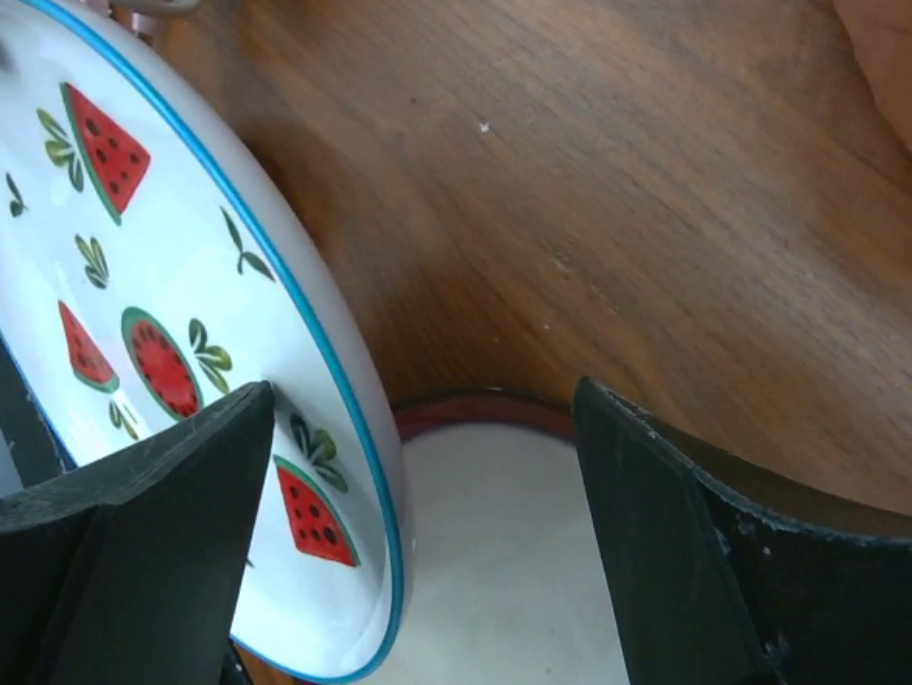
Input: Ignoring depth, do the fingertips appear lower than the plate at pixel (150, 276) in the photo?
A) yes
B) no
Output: A)
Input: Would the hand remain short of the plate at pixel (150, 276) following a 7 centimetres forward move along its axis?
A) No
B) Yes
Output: A)
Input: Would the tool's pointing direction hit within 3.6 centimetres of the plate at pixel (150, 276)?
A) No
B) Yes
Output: A)
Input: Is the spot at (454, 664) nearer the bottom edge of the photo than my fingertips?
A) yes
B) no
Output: A)
